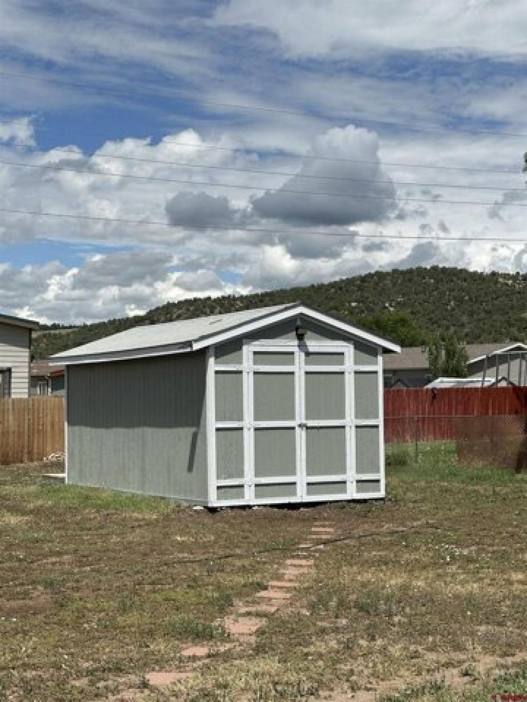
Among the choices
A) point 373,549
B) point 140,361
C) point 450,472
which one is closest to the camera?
point 373,549

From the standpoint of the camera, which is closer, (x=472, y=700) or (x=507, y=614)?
(x=472, y=700)

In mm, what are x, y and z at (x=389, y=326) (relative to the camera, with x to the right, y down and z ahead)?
(7772, -1533, 69875)

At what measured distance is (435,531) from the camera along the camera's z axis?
14594 mm

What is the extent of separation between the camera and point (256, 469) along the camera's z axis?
56.1 feet

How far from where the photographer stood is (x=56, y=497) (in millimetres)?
18453

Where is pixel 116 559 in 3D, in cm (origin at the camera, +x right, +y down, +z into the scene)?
(-162, 230, 1247)

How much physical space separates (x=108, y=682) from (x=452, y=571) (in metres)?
5.10

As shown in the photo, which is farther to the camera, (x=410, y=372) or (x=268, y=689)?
(x=410, y=372)

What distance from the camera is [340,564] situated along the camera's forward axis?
12.0m

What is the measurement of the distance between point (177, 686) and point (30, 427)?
71.7 feet

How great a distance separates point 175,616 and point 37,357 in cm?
6818

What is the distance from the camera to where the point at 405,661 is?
764 cm

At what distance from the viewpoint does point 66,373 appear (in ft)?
70.7

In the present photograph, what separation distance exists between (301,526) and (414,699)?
348 inches

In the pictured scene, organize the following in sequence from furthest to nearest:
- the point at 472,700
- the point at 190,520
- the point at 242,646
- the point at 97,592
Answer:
the point at 190,520 → the point at 97,592 → the point at 242,646 → the point at 472,700

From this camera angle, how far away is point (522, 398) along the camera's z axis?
3303 centimetres

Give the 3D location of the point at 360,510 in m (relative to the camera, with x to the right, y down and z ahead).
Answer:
(1.46, 2.39, 16.98)

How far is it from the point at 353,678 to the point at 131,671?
150 cm

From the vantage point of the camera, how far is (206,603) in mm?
9992

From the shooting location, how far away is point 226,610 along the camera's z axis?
971 cm

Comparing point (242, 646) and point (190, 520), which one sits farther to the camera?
point (190, 520)

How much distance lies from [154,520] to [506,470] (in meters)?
9.44
